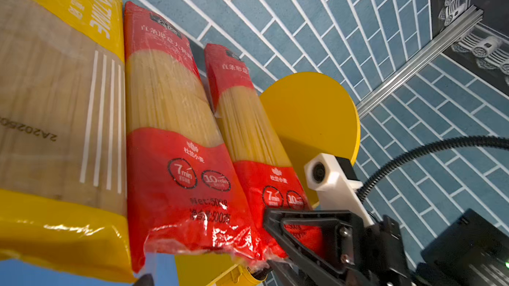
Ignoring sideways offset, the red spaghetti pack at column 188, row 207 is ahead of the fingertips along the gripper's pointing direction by 4.4 cm.
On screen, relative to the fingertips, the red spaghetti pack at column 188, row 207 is higher.
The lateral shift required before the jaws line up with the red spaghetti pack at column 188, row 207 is 3.1 cm to the left.
